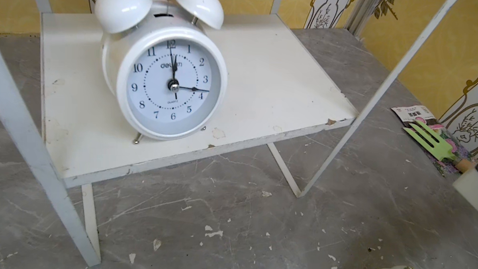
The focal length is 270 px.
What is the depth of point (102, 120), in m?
0.212
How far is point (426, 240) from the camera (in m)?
0.410
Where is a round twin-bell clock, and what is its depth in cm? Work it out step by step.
Pixel: (165, 72)
Endpoints: (102, 51), (207, 36)
Apparent span = sqrt((207 - 102)^2 + (51 - 36)^2) = 106 px
Actual span ≈ 7.0 cm
Distance = focal length * actual span / apparent span = 270 * 7.0 / 106 = 17.8 cm
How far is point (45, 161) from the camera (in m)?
0.154
